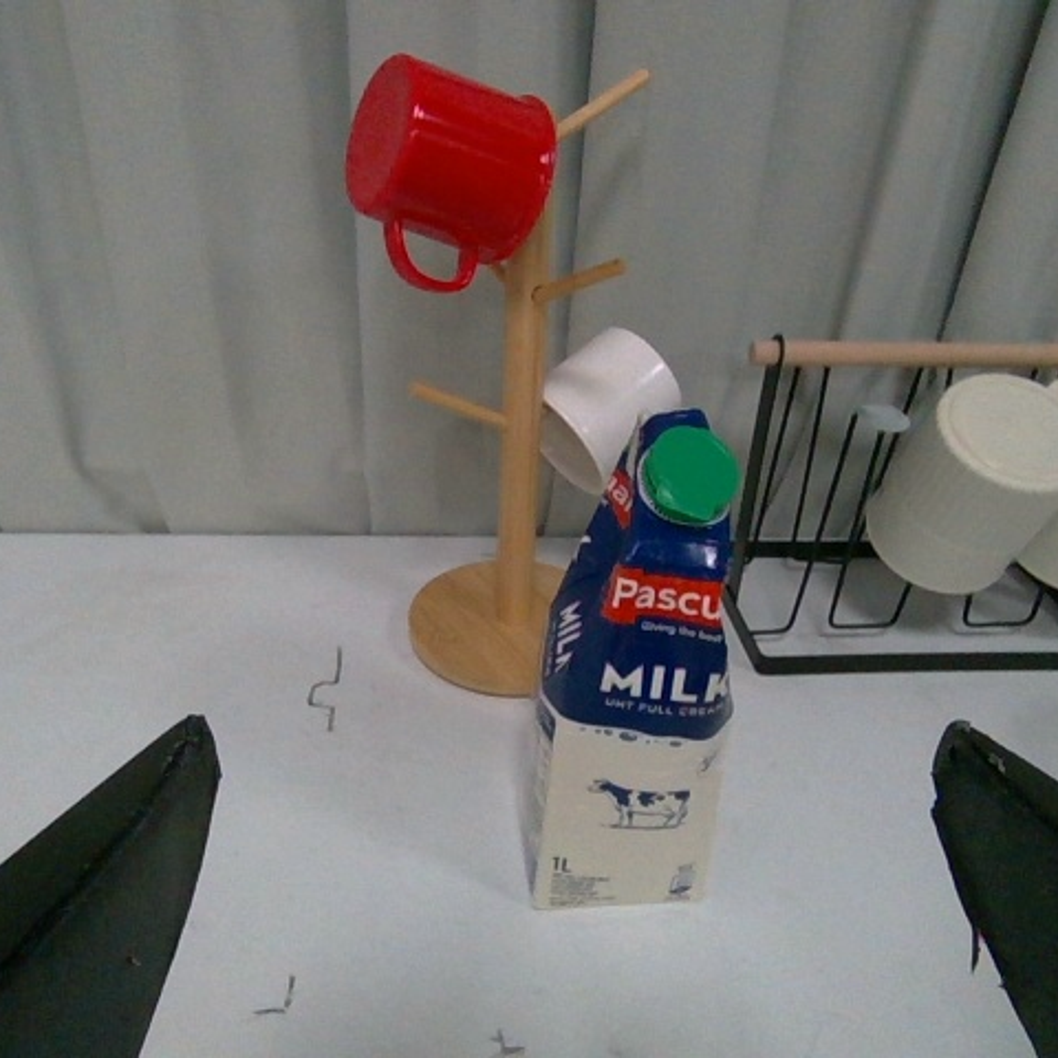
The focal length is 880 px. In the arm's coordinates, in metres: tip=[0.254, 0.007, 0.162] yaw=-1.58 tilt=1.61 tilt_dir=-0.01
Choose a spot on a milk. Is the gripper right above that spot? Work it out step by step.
Milk: pixel (635, 662)
Where the gripper would land: below the picture
Gap right in the picture ≈ 0.048 m
Gap up in the picture ≈ 0.159 m
Picture right, in the arm's axes = (cos(yaw), sin(yaw)) = (cos(-1.58), sin(-1.58)) = (-0.009, -1.000)
Picture up, in the arm's axes = (-sin(yaw), cos(yaw)) = (1.000, -0.009)
Move = gap right × picture right + gap up × picture up = 0.048 × (-0.009, -1.000) + 0.159 × (1.000, -0.009) = (0.159, -0.049) m
Target = tip + move = (0.254, 0.007) + (0.159, -0.049) = (0.413, -0.042) m
Distance to move = √(0.159² + (-0.049)²) = 0.166 m
Lined up (within 0.02 m)? 0.166 ≥ 0.02, so no
